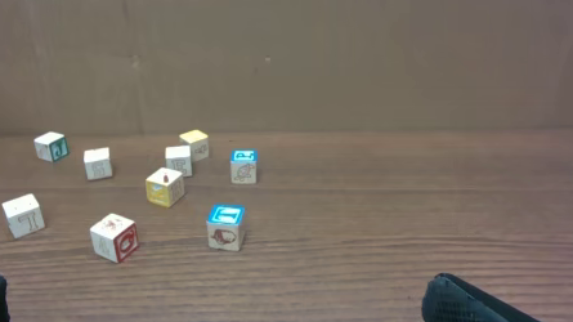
Turn the photo upside down with a half-turn. Is the pale cube at pixel (21, 209) then to the right or left of the wooden cube at pixel (113, 233)? -> right
If the image were flipped horizontally, which would be further left, the wooden cube at pixel (113, 233) or the bee cube at pixel (224, 222)? -> the bee cube
Where would you grab the green-faced cube at pixel (50, 143), its right or left side, to pull it out toward the nearest side edge of the image? -> left
If a robot used the green-faced cube at pixel (50, 143)'s position as its estimate of where the bee cube at pixel (224, 222) is, which way would that estimate be off in the image, left or right? -> left
To bring the camera into contact with one of the bee cube at pixel (224, 222) or the green-faced cube at pixel (50, 143), which needs less travel? -> the bee cube
